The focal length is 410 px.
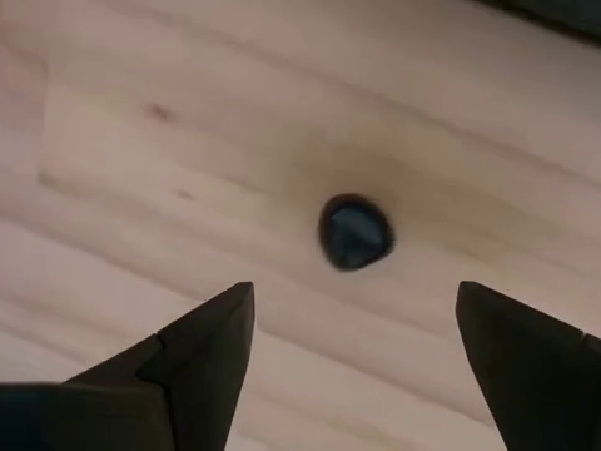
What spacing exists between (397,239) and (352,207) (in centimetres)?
2.2

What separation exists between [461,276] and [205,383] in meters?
0.107

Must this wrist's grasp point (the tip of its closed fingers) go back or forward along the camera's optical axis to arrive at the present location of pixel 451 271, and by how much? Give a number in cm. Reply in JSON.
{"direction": "forward", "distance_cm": 4.0}

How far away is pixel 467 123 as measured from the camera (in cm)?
13.2

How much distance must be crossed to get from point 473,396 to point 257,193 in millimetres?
119

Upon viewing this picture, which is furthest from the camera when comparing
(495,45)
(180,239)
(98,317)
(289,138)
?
(98,317)

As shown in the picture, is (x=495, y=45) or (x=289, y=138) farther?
(x=289, y=138)

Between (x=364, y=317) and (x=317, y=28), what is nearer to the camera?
(x=317, y=28)

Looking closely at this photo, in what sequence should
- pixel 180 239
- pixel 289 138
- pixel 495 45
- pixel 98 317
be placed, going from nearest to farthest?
pixel 495 45
pixel 289 138
pixel 180 239
pixel 98 317

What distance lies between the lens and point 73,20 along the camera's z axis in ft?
0.500

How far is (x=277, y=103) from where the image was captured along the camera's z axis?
144mm

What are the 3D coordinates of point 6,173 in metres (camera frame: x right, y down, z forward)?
(-0.123, -0.022, 0.177)

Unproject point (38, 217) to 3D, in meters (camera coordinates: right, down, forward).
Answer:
(-0.112, -0.003, 0.180)

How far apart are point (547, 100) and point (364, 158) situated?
61 mm

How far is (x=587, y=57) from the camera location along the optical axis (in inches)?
4.71

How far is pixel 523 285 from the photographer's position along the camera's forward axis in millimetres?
143

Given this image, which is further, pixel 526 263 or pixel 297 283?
pixel 297 283

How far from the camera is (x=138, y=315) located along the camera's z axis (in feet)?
0.601

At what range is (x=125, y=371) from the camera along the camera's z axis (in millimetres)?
62

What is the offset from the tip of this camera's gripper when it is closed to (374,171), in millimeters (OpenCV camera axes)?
(9, -39, 35)

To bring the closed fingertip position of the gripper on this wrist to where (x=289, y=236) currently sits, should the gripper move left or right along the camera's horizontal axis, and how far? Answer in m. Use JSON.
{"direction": "left", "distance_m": 0.021}

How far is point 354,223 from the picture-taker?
14.2 centimetres

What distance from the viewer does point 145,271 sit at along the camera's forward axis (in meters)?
0.176

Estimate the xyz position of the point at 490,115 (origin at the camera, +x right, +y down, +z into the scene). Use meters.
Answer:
(0.063, -0.036, 0.130)

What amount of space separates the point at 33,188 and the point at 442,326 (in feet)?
0.580

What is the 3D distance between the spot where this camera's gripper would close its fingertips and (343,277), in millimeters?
49
